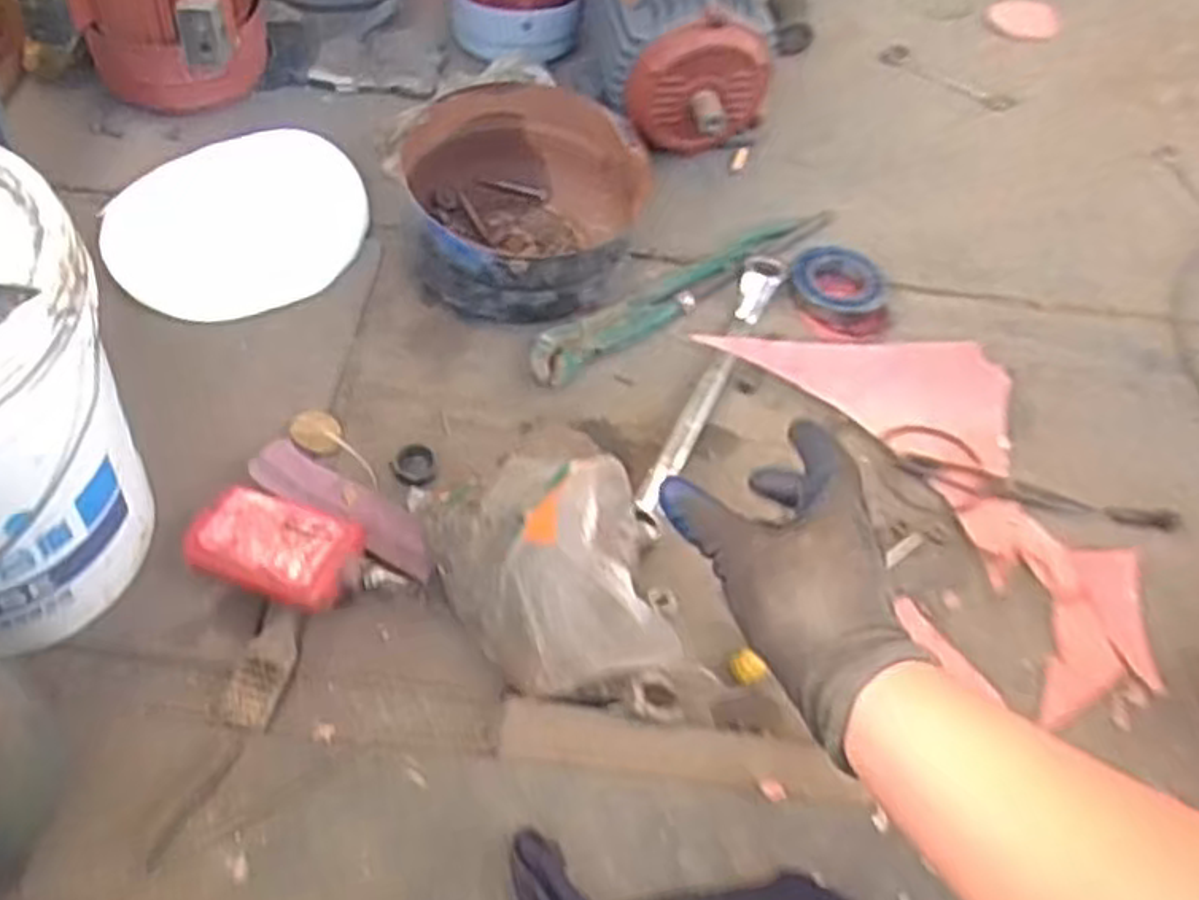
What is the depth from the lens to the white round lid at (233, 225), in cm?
112.3
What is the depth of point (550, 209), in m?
1.01
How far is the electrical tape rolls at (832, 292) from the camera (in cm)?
107.0
